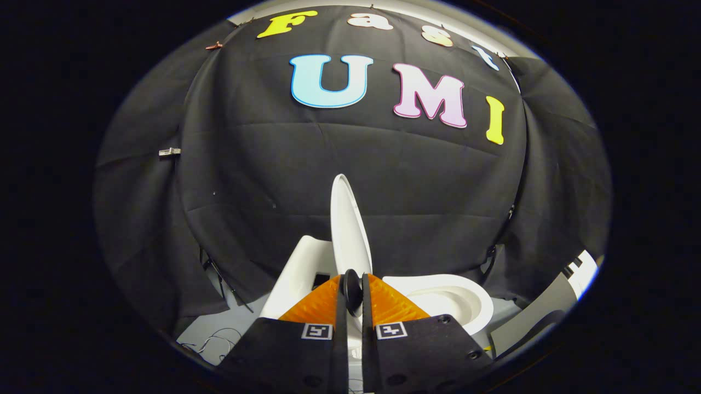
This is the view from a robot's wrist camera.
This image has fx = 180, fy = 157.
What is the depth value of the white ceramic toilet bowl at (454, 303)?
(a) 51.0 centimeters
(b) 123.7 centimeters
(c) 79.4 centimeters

(a)

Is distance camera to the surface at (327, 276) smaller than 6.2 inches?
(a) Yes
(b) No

(b)

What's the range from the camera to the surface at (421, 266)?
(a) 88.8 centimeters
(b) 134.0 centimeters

(a)

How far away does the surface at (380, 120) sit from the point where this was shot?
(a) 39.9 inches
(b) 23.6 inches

(b)

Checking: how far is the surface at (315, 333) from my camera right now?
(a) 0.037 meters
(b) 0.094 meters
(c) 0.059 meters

(c)

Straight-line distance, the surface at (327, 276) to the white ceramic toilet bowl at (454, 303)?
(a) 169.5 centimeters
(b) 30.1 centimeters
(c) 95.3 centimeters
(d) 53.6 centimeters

(d)

